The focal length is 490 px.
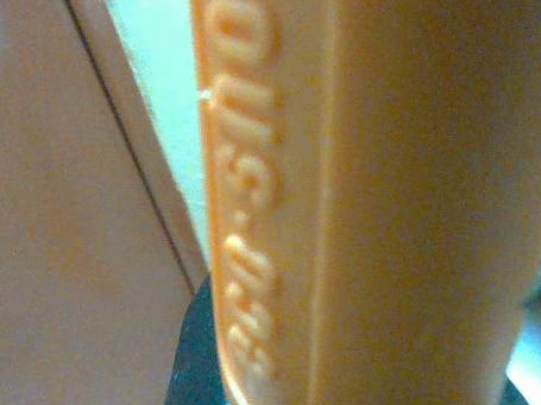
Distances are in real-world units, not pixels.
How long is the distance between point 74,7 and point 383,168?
0.562 meters

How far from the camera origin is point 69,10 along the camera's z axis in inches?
20.36

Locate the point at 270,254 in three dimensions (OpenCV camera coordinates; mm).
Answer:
(0, 6, 59)

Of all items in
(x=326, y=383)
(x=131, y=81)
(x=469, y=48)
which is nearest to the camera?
(x=469, y=48)

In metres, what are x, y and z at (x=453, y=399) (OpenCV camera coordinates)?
(0.023, 0.025, 0.061)

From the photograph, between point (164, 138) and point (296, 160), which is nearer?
point (296, 160)

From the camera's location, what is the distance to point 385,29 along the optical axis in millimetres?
42

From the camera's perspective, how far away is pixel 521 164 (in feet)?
0.156

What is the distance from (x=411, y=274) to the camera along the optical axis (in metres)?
0.053

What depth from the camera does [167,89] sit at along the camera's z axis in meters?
0.613

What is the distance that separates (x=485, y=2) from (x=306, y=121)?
1.9cm

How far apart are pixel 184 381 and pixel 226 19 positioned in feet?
0.169

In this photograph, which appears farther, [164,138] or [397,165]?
[164,138]

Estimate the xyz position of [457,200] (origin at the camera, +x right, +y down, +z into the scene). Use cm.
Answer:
(1.9, 0.0, 4.9)

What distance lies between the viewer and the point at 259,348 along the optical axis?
66 millimetres

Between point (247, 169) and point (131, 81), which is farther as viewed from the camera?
point (131, 81)

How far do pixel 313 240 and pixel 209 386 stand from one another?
0.104 ft

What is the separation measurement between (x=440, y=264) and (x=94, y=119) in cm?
59.1

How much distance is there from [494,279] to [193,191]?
2.208 ft

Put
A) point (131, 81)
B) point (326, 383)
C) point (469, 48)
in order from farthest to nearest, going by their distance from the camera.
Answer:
point (131, 81) → point (326, 383) → point (469, 48)

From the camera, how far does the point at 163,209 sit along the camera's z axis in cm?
69.8

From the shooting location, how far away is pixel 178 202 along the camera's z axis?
0.706m

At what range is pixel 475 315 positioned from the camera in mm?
56
